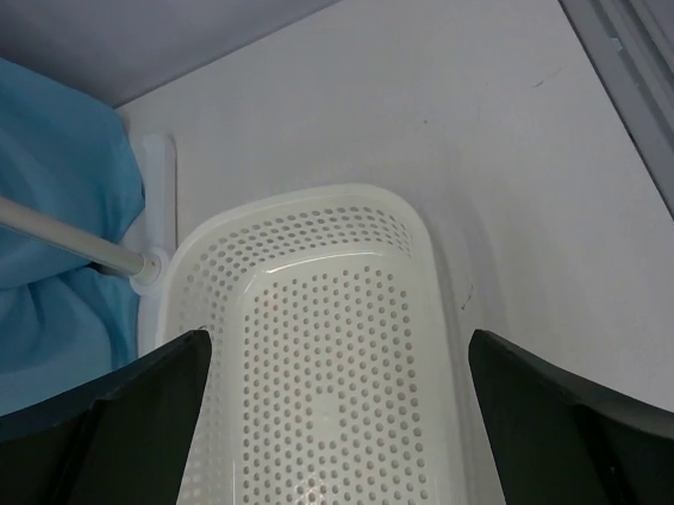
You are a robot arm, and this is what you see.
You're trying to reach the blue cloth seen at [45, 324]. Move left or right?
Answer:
Left.
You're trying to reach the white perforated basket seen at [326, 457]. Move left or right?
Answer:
Left.
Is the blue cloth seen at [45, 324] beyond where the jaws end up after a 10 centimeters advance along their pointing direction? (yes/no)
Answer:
Yes.
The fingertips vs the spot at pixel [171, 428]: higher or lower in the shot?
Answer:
Higher.
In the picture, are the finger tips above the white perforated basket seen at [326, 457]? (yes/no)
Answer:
Yes.
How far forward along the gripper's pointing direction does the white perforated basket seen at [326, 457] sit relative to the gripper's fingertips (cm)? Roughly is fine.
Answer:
6 centimeters.
